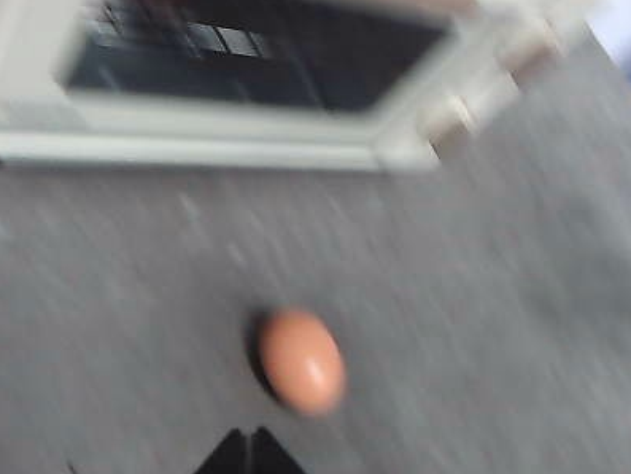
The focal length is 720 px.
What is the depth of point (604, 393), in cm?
58.5
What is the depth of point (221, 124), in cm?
42.7
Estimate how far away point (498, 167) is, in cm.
68.8
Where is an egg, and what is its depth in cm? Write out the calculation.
Location: (299, 353)
Edges: (281, 310), (322, 414)
Apparent span = sqrt((322 - 281)**2 + (414 - 310)**2) = 112 px
Physical span ~ 6.3 cm
Depth = focal length * physical span / apparent span = 720 * 6.3 / 112 = 40.5 cm
